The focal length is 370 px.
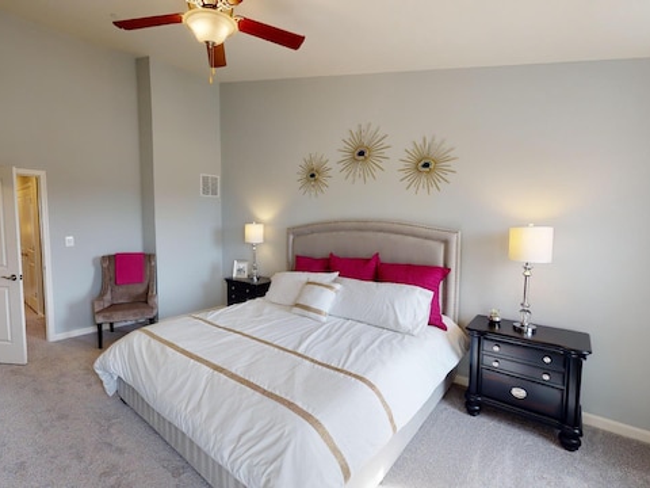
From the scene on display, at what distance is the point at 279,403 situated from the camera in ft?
5.89

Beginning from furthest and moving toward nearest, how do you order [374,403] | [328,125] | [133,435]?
[328,125] > [133,435] > [374,403]

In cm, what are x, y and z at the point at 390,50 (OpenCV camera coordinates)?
(53, -163, 321)

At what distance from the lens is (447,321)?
3287mm

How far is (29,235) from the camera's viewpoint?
5.01 metres

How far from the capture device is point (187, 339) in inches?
99.3

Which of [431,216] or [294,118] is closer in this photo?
[431,216]

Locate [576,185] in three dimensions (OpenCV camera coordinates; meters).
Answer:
(1.84, -0.44, 2.96)

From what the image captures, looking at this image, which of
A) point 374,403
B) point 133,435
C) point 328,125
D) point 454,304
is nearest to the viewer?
point 374,403

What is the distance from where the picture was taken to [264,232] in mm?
4632

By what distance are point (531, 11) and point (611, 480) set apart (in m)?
2.86

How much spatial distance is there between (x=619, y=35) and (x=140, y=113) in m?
4.59

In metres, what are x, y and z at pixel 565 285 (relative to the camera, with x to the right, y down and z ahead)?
(1.80, 0.32, 3.03)

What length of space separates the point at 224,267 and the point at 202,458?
329 centimetres

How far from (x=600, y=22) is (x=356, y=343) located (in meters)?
2.52

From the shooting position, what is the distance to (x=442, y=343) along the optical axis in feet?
9.52

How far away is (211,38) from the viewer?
1985mm

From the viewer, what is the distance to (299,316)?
317cm

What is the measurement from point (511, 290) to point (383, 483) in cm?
186

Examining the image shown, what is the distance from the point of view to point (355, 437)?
5.88 ft

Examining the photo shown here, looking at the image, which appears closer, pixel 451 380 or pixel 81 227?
pixel 451 380

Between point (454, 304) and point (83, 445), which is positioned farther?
point (454, 304)

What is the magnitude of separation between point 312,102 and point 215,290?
111 inches
